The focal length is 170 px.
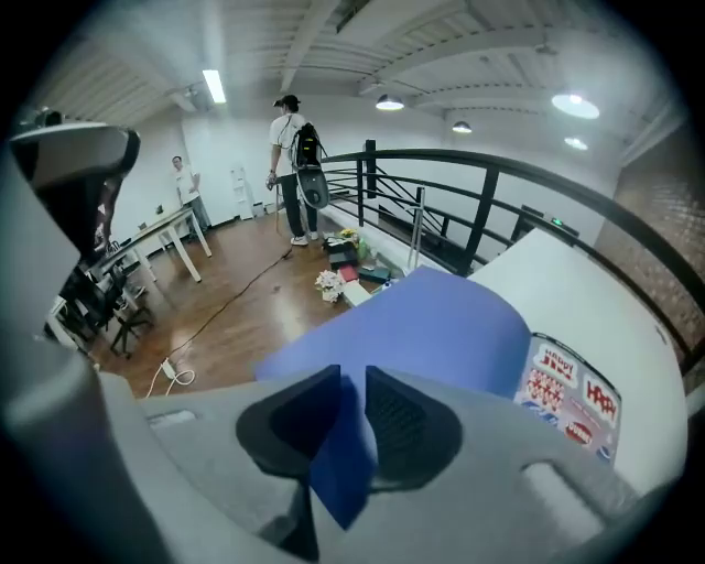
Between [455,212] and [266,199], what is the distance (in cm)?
549.5

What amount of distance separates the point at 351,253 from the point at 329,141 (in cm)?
334.4

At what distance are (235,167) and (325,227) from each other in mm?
2533

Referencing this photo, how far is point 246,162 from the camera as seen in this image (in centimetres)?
271.4

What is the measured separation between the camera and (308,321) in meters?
1.170

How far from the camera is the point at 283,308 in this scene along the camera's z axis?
4.146 feet

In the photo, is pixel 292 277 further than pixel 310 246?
No

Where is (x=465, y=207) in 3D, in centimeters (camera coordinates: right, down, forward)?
(352.9, -235.0, 438.6)

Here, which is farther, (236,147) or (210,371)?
(236,147)

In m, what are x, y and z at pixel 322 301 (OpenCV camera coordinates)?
(-0.242, 0.149, 1.317)

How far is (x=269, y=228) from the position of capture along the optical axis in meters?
2.659

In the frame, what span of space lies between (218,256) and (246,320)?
5.048 ft

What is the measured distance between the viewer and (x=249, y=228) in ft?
9.043

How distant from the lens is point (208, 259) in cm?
197.9

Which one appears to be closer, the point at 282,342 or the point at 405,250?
the point at 282,342

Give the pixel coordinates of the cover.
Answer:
(431, 325)

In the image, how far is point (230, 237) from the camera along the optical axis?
8.223 ft

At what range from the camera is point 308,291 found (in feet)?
4.640
